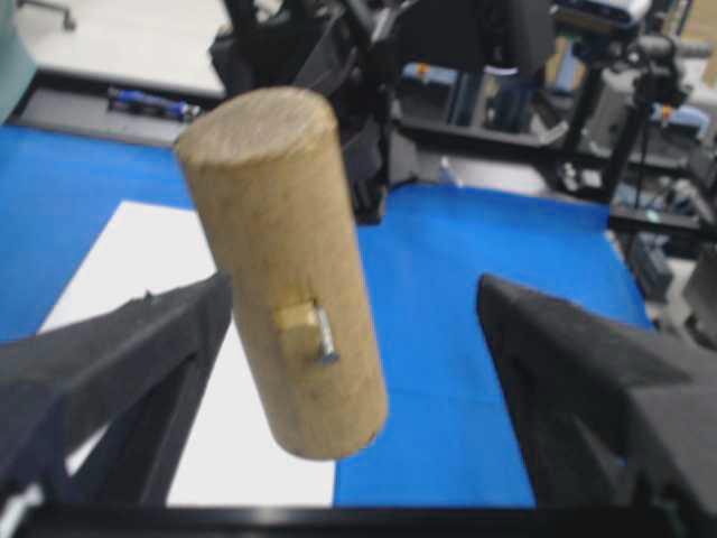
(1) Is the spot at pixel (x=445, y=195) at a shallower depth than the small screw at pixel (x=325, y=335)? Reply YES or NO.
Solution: NO
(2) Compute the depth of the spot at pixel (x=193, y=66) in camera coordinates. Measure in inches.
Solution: ~112.5 inches
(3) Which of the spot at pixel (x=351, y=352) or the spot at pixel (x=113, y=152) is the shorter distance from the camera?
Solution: The spot at pixel (x=351, y=352)
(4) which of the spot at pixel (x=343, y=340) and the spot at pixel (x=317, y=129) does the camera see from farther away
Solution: The spot at pixel (x=343, y=340)
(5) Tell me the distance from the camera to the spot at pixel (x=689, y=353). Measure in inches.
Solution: ~4.2 inches
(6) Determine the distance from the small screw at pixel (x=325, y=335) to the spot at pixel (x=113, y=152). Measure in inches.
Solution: ~25.1 inches
